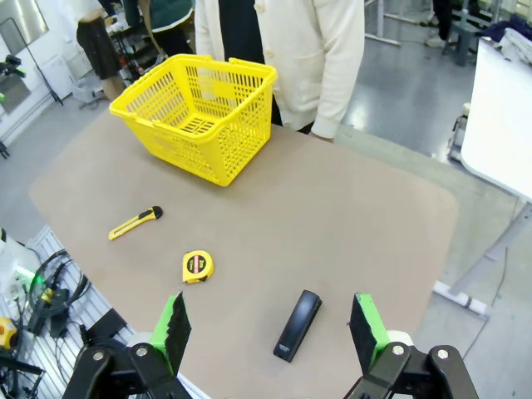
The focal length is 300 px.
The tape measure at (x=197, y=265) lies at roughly 54.8 cm from the camera.
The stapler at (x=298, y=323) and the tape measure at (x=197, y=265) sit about 22.3 cm from each other.
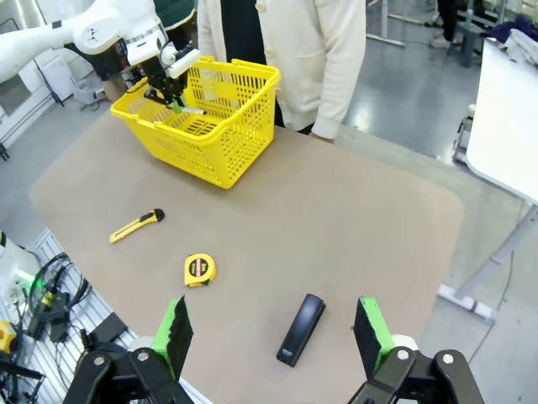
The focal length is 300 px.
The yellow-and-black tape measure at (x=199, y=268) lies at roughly 54.8 cm from the camera.
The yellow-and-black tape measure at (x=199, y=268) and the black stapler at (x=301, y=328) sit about 22.2 cm from each other.
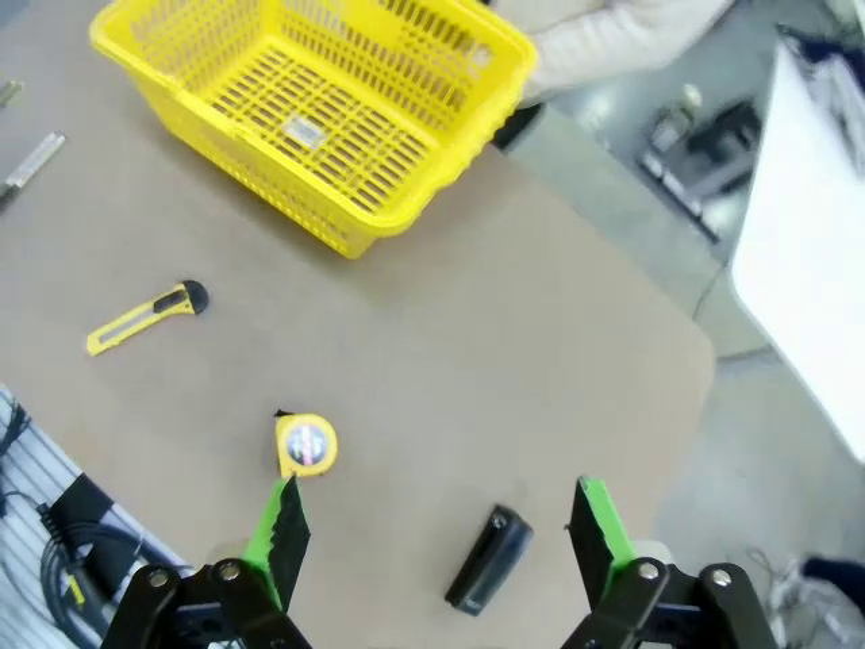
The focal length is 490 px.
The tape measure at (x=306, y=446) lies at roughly 44.7 cm from the camera.
